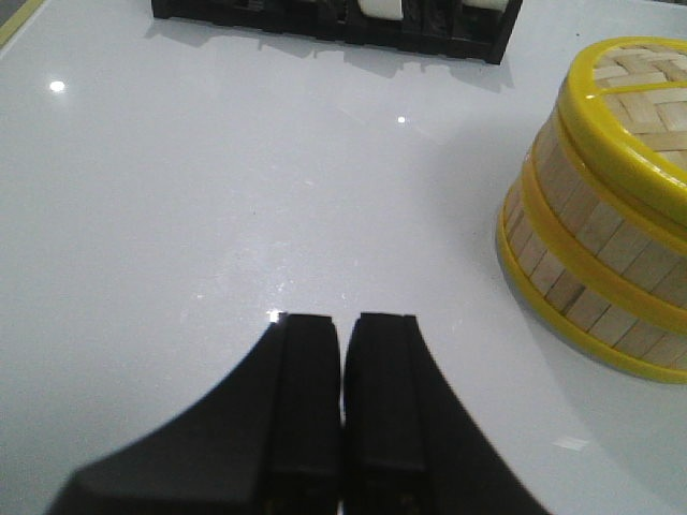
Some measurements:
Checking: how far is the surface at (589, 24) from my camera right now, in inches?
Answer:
27.7in
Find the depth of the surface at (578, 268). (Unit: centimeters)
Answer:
34.3cm
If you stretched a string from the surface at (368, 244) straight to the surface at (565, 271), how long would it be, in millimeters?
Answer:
144mm
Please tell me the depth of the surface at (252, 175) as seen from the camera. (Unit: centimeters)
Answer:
45.1cm
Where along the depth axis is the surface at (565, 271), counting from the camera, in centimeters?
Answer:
35.4cm
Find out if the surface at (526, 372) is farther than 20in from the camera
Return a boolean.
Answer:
false
